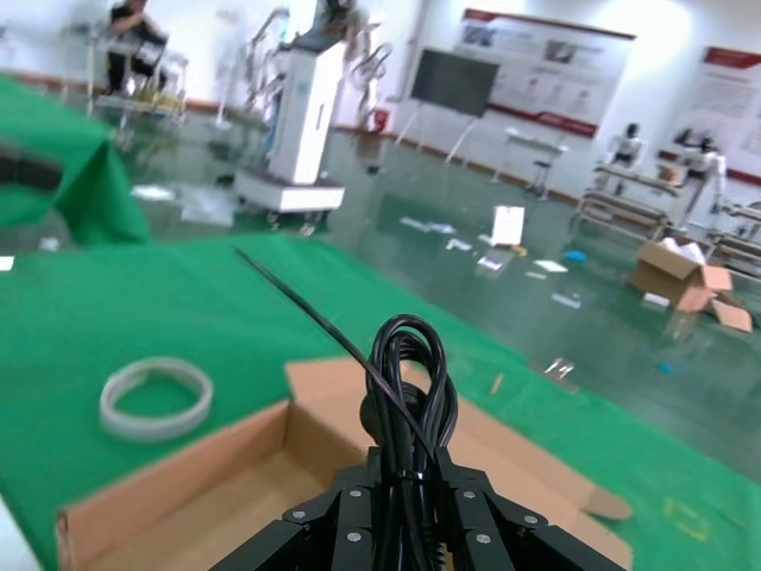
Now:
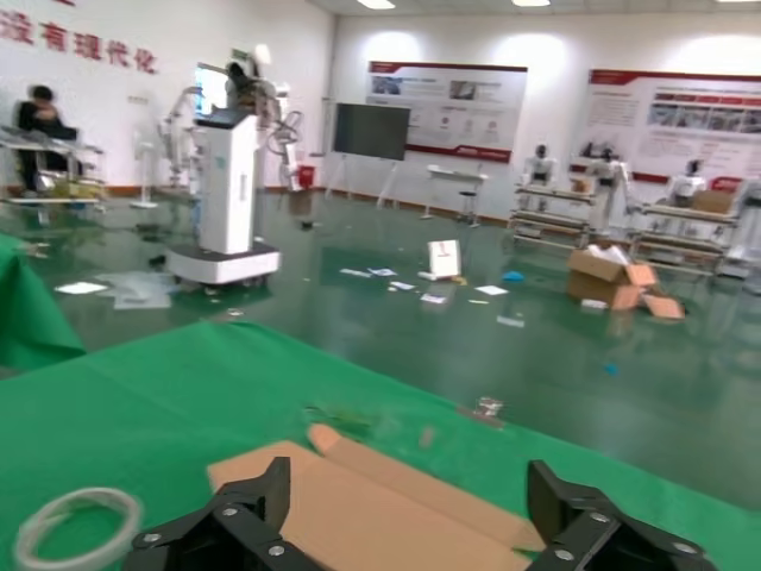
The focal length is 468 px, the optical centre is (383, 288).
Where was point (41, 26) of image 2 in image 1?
out of view
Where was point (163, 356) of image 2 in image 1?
[238, 256]
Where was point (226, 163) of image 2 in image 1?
[307, 90]
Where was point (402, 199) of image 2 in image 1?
[473, 159]
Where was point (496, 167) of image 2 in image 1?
[578, 140]
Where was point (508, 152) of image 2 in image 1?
[594, 127]
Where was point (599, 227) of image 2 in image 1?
[678, 222]
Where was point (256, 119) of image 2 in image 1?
[344, 48]
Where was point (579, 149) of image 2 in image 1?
[674, 134]
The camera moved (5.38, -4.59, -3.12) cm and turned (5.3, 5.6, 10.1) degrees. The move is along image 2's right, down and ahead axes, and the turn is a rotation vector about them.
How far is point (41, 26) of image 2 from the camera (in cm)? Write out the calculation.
In image 1: out of view, so can't triangulate
Depth by eye ~ 466.0 cm
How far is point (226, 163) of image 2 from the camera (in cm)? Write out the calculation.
In image 1: (307, 90)
Lens distortion: small
Without the rotation = (307, 90) rotated by (-5.3, -5.6, -10.1) degrees = (233, 155)
Shift in y = 155 - 163 = -8 px, too small to triangulate
Depth by eye ~ 289.2 cm
